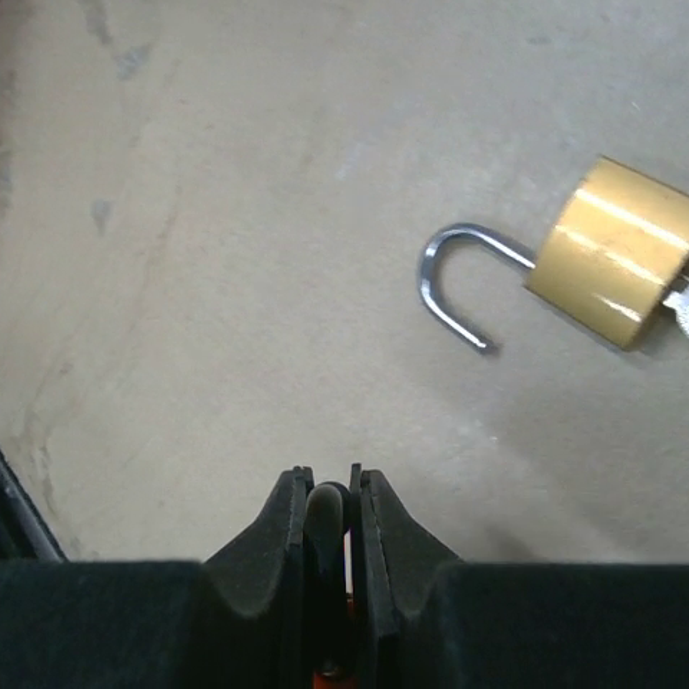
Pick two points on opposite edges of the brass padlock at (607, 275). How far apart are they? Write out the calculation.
Real size ≈ 4.3 cm
Opposite edges: (606, 158), (609, 340)
Size in the image = √((609 − 606)² + (340 − 158)²) = 182 px
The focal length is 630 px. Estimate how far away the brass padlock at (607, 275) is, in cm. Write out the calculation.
Depth = focal length × real size / size in the image = 630 × 4.3 / 182 = 14.9 cm
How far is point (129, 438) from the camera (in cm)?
29.6
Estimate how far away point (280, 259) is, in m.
0.23
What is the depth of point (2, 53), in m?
0.36
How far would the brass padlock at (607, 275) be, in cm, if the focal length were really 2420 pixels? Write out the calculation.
Depth = focal length × real size / size in the image = 2420 × 4.3 / 182 = 57.2 cm
